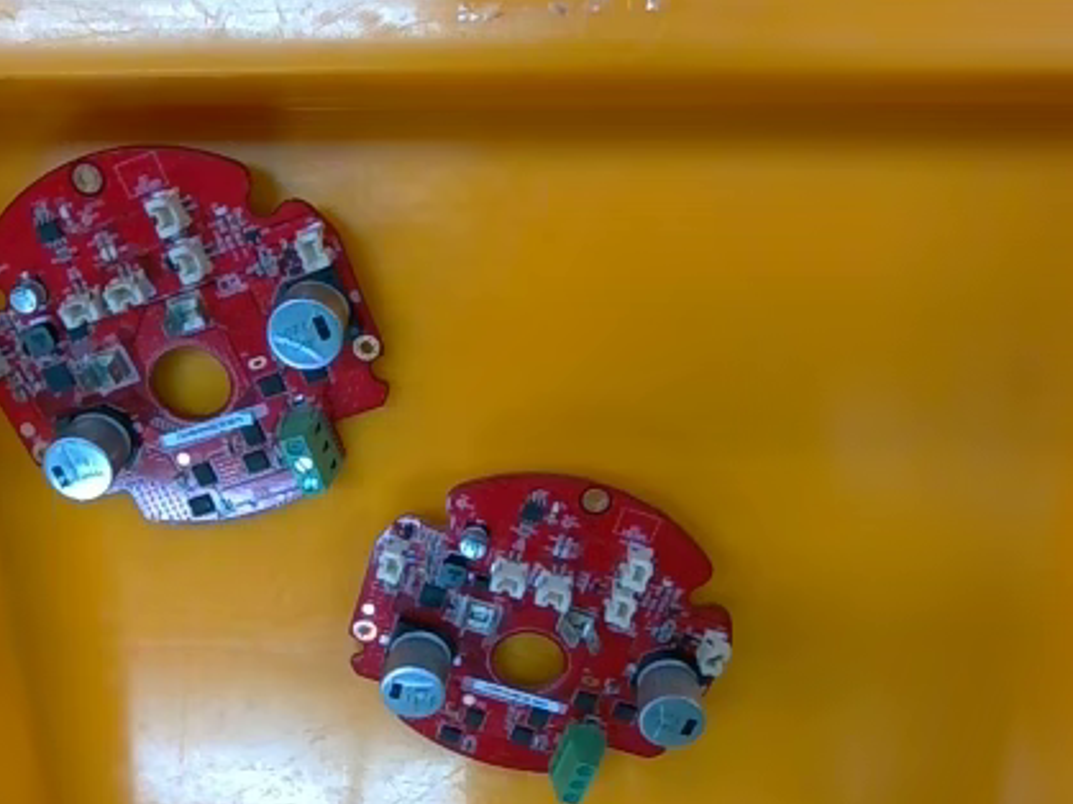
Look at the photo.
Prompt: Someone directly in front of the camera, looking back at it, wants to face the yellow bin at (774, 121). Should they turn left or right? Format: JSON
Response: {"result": "left"}

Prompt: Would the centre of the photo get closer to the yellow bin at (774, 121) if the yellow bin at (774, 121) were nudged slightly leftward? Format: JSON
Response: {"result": "yes"}

